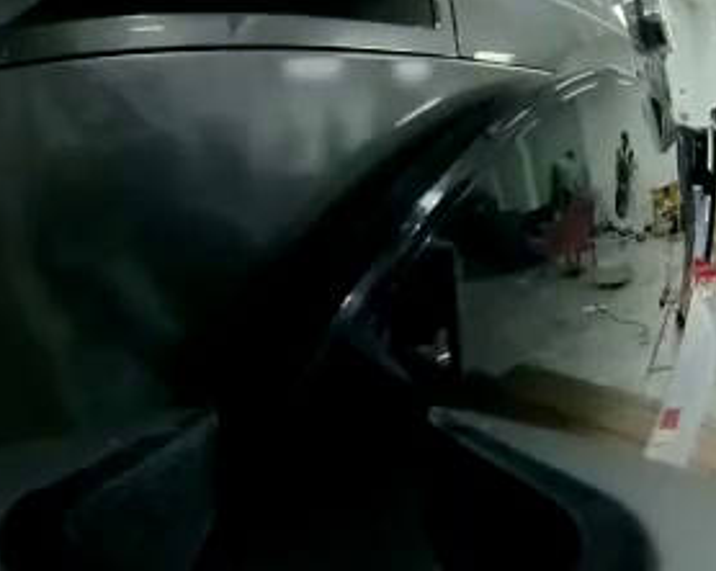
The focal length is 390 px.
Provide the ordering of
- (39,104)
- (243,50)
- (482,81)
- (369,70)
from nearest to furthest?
(39,104), (243,50), (369,70), (482,81)

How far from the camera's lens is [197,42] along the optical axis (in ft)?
0.312

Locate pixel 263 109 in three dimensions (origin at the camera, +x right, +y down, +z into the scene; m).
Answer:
(-0.029, -0.055, 0.112)

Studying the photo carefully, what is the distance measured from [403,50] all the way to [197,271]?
0.110 meters

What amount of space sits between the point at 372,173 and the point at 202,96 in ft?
0.213

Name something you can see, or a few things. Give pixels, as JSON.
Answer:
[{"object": "door", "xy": [336, 261]}]

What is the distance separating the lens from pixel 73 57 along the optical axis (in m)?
0.079

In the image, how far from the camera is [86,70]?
0.082 meters

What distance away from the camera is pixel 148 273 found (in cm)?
10.6

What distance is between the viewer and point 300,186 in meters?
0.124

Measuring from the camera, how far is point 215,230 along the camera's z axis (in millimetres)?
113

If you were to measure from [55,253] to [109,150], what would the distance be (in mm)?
34

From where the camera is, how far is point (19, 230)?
0.084 meters

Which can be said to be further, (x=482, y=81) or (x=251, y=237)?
(x=482, y=81)

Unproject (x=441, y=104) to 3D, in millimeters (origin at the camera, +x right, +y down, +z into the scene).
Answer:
(35, -72, 146)

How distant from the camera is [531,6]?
16.1 cm

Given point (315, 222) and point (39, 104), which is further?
point (315, 222)

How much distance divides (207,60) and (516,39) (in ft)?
0.479
